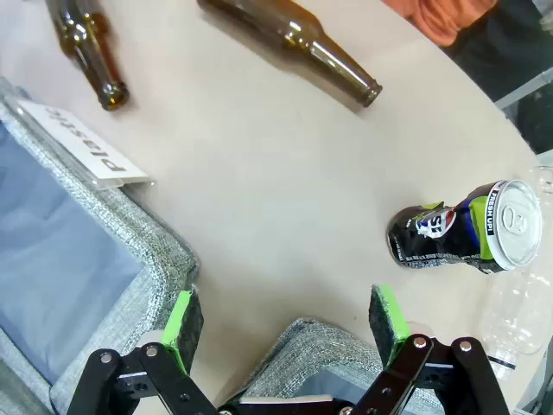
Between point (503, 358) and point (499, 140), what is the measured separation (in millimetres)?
268

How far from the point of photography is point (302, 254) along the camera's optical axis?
262 mm

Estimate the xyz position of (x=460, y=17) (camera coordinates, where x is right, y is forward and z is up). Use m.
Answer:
(0.270, 0.340, 0.288)

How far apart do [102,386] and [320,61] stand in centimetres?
27.0

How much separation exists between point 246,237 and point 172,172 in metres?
0.084

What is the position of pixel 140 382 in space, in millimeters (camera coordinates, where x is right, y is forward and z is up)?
(-44, 84, -54)

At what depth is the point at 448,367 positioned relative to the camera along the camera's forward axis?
3.24 inches

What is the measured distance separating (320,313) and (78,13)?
0.356 m

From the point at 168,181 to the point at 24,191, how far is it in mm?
144

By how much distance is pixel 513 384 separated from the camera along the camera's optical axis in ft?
0.914

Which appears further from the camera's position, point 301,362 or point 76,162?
point 301,362

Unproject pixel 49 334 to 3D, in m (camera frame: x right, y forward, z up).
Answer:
(-0.203, 0.213, -0.107)

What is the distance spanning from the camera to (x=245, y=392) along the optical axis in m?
0.222

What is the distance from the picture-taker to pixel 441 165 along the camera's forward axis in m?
0.294

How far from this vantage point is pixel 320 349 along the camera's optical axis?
0.235 metres

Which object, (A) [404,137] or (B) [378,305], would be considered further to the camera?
(A) [404,137]

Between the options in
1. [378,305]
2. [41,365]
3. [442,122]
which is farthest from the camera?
[442,122]

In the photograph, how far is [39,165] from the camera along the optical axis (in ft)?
0.745

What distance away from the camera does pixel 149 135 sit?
255 mm

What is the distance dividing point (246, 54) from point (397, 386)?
29.4cm

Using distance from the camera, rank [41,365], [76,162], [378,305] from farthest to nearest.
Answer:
[41,365] > [76,162] > [378,305]

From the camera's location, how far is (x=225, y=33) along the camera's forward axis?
0.908 feet

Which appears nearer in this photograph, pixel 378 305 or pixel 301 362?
pixel 378 305
